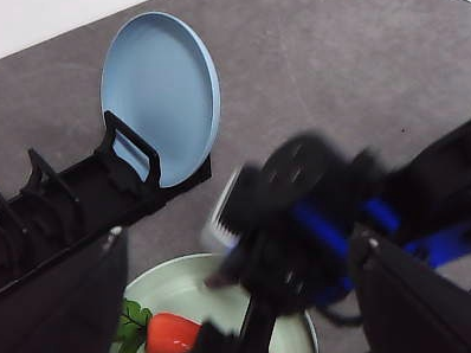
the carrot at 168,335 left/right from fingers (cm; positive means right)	-6.3
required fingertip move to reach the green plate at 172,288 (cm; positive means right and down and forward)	(-6.8, 26.1, 33.8)
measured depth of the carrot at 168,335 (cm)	48.1
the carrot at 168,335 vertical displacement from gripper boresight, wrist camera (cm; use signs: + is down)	26.4
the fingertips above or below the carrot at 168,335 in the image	above
